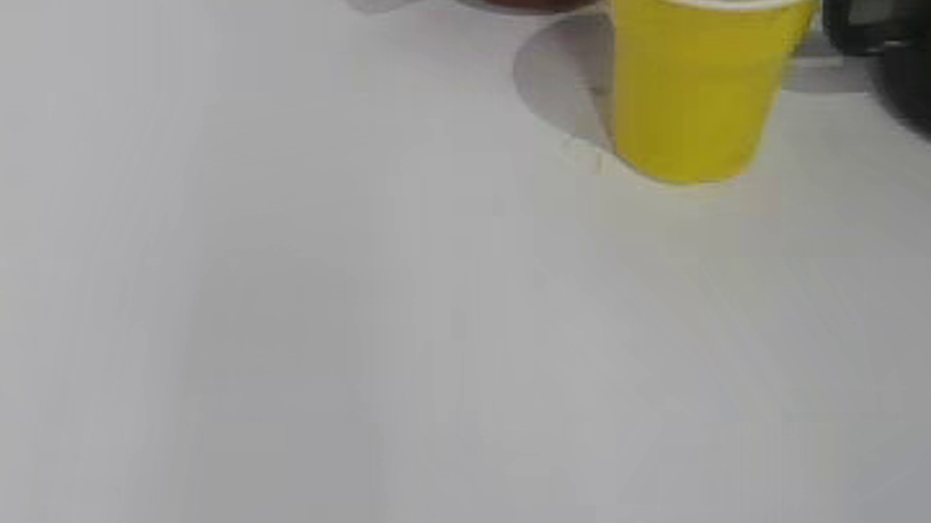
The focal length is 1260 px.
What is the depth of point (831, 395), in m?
0.356
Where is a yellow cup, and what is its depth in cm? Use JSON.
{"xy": [705, 52], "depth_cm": 37.1}
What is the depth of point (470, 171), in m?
0.427
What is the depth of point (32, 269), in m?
0.403
